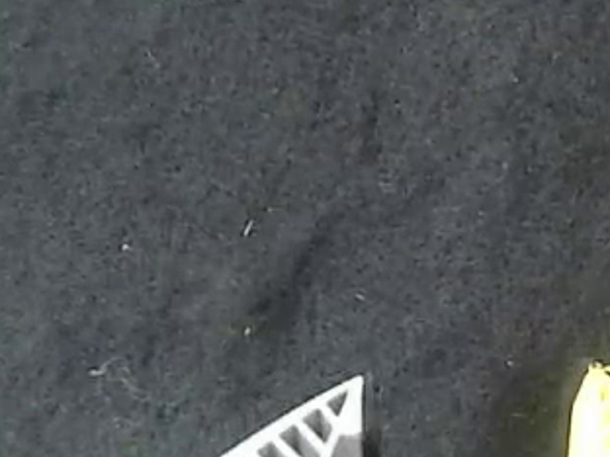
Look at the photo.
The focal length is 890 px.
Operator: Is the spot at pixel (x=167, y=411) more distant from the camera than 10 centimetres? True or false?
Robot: True
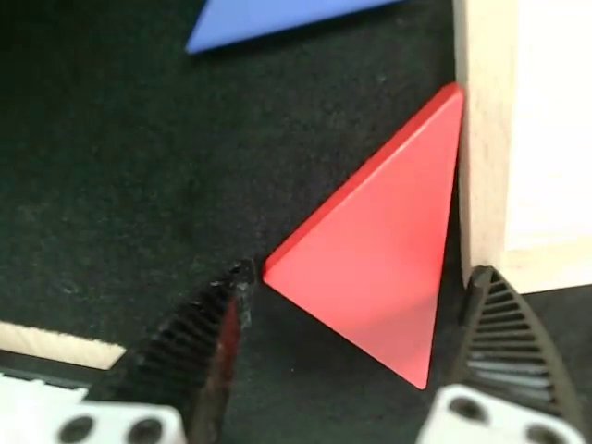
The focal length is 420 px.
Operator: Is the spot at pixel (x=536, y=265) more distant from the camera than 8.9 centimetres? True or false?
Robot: True
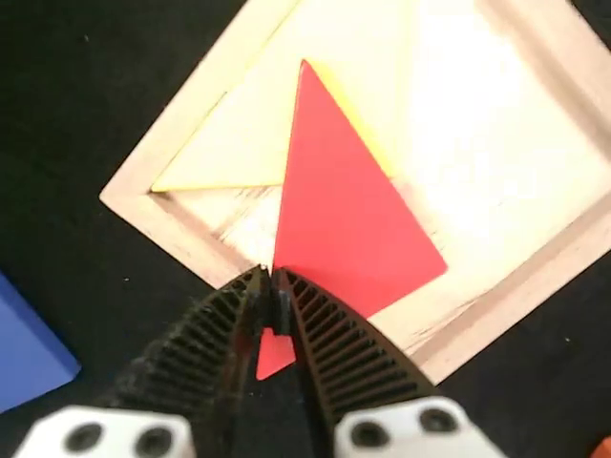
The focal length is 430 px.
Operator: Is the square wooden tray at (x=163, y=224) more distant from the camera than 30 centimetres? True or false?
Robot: False
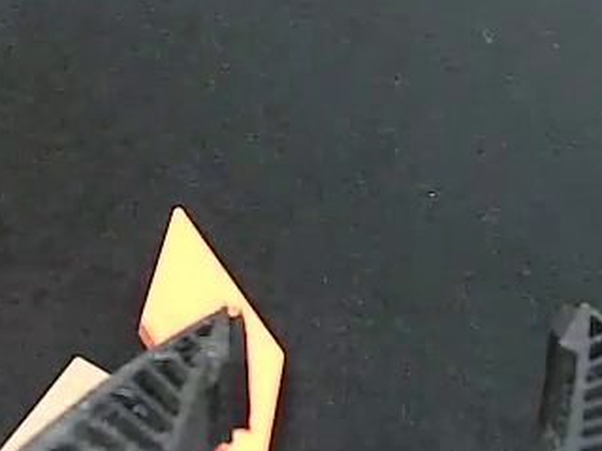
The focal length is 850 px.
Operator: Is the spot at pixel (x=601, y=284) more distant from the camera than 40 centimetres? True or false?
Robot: False
